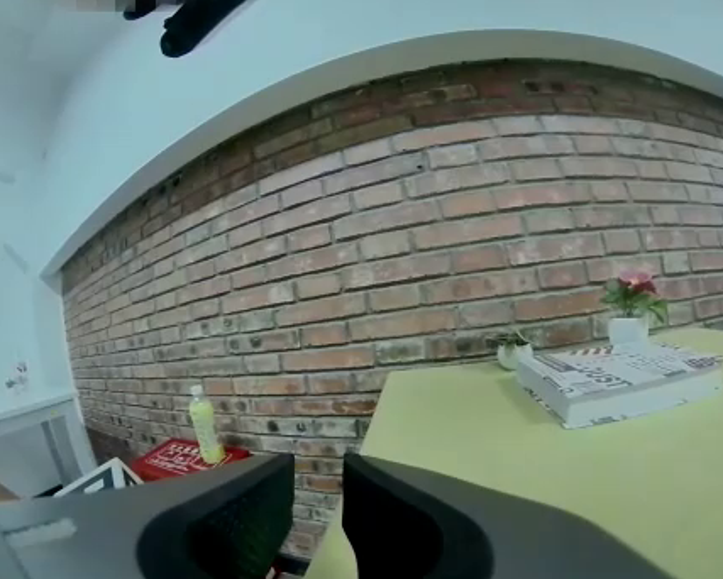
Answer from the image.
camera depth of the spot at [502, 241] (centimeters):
52.0
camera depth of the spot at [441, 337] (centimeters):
53.0
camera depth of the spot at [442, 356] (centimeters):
52.5
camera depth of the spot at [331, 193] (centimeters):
60.2
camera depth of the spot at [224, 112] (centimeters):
52.8
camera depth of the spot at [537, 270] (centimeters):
50.0
